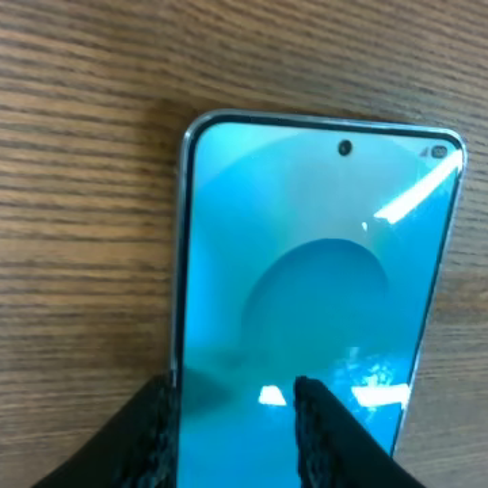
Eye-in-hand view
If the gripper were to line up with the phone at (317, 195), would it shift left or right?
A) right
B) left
A
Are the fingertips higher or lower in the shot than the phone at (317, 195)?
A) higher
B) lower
B
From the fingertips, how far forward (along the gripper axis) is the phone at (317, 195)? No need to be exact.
2 cm.
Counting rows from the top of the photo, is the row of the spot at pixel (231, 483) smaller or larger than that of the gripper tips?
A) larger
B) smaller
A
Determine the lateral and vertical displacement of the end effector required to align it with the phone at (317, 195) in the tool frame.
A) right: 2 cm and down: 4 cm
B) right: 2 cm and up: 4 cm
B
